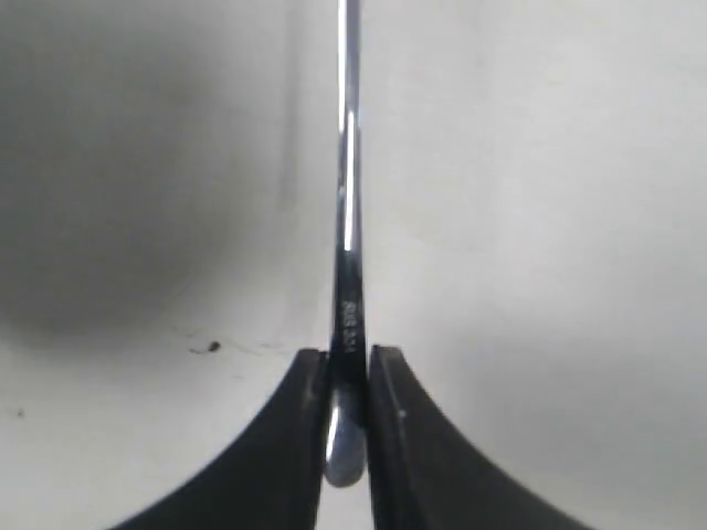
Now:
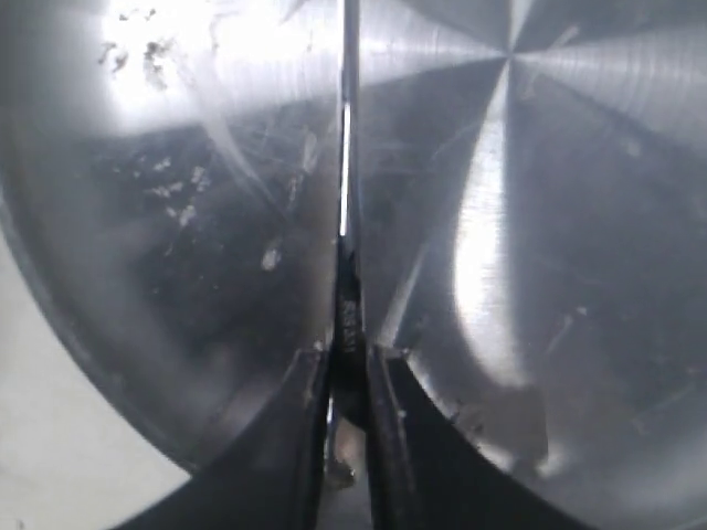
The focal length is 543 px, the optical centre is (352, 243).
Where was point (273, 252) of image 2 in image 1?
out of view
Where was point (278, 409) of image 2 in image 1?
on the gripper
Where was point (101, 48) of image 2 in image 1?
out of view
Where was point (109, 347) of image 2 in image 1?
out of view
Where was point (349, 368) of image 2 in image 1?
moved
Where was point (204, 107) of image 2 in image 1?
out of view
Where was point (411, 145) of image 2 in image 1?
out of view
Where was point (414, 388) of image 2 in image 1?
on the gripper
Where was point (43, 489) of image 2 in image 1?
out of view
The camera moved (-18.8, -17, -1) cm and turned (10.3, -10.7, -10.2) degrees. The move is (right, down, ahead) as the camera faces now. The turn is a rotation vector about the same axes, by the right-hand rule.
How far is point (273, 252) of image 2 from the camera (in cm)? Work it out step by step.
In image 1: out of view, so can't triangulate
Depth by eye ≈ 14.4 cm
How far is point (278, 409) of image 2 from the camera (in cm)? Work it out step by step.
In image 1: it moves with the camera, so can't triangulate
Depth by eye ≈ 8.9 cm
